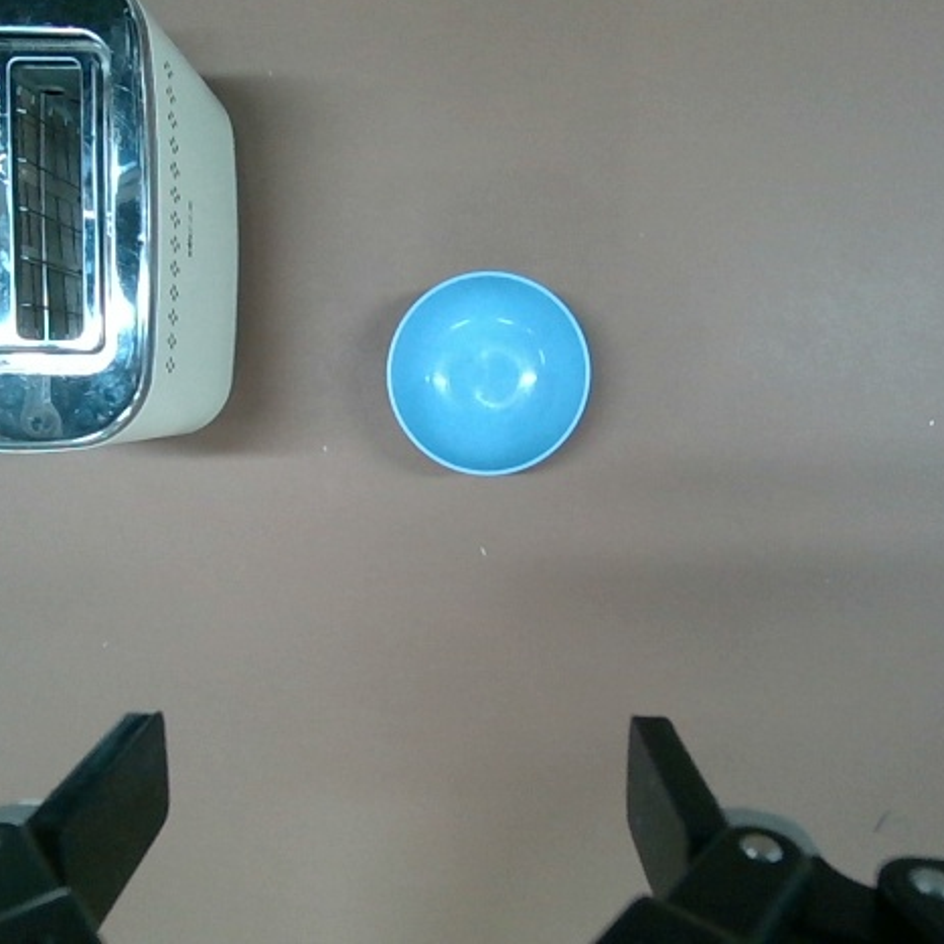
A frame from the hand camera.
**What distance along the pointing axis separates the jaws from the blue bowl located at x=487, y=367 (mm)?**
approximately 400 mm

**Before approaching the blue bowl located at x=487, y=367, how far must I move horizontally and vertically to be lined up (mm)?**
right: 39 mm and up: 97 mm

